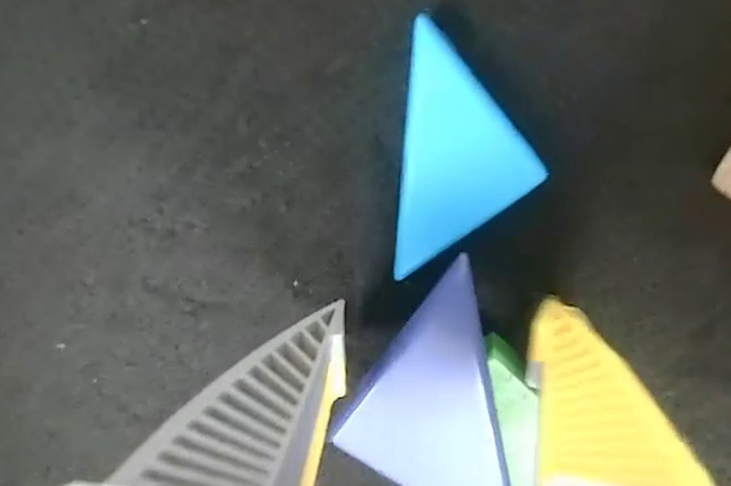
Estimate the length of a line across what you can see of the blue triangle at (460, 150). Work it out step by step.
Actual span ≈ 2.1 cm
Edge pixels: (405, 146), (537, 156)
Span in pixels = sqrt((537 - 405)^2 + (156 - 146)^2) = 132 px
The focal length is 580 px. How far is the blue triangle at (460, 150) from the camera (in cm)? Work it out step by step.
Distance from the camera = focal length * actual span / span in pixels = 580 * 2.1 / 132 = 9.2 cm
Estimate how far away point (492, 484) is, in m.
0.104
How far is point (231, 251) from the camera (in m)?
0.112
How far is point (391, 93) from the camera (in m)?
0.097
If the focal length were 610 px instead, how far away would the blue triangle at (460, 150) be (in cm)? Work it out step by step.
Distance from the camera = focal length * actual span / span in pixels = 610 * 2.1 / 132 = 9.7 cm
